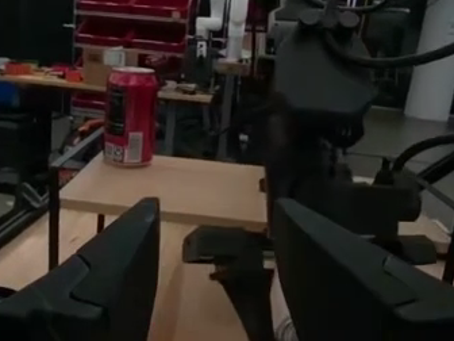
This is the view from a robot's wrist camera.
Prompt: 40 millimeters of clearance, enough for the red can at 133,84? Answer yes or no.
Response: No.

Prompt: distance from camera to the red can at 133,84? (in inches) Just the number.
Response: 21.3

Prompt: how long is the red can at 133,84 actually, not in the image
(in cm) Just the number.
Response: 12.2

